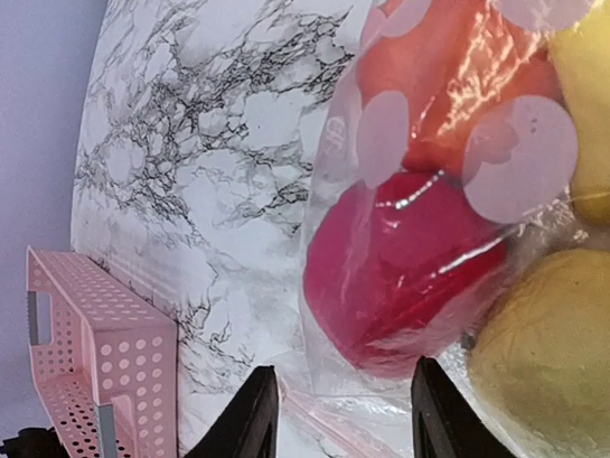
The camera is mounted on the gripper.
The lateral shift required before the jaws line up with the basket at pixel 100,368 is 17 centimetres left.
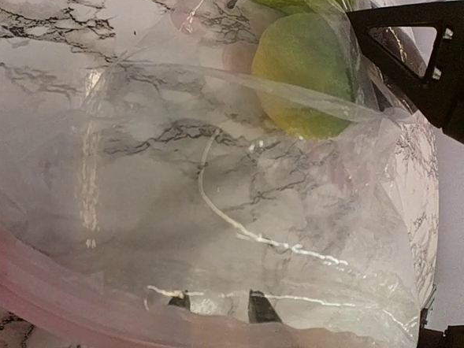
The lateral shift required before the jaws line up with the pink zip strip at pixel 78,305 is 6 centimetres left.
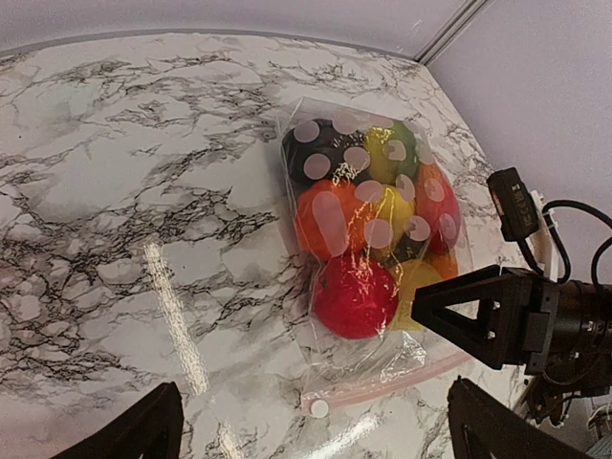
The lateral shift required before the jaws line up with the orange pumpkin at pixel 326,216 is 1 centimetre right.
